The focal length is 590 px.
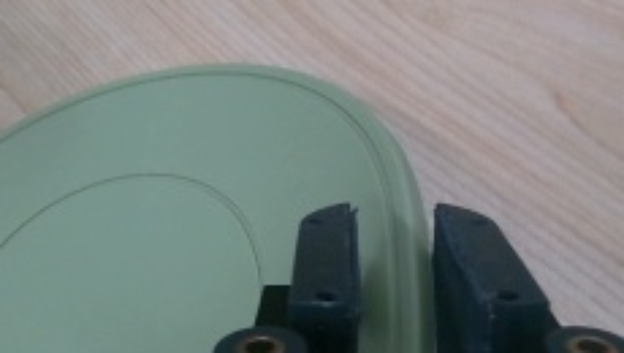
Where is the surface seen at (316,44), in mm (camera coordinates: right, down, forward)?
(2, -41, 189)

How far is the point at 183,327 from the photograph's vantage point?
117 millimetres

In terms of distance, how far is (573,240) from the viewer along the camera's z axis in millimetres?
136

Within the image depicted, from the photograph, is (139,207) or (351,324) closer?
(351,324)

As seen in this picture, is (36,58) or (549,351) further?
(36,58)

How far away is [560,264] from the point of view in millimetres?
134

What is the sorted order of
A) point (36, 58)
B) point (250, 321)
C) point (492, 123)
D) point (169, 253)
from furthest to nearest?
point (36, 58)
point (492, 123)
point (169, 253)
point (250, 321)

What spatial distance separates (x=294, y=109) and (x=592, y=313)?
86 mm

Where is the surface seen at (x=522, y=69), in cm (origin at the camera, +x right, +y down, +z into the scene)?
(5.9, -3.0, 16.5)

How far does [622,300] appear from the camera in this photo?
12.6 centimetres

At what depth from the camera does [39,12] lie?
233mm

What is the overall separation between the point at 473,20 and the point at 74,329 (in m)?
0.137

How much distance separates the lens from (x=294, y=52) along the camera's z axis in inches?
7.44

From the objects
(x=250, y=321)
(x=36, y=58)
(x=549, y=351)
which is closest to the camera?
(x=549, y=351)

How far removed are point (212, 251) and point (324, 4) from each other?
10.3cm

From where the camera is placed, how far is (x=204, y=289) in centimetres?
12.2

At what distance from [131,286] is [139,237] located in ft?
0.045

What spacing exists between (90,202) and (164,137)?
26mm

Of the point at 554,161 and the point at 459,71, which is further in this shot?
the point at 459,71

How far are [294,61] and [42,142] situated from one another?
0.255ft

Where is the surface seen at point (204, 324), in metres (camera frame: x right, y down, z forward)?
(-0.021, 0.029, 0.115)

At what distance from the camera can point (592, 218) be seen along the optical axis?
5.42 inches

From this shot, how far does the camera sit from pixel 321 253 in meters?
0.085
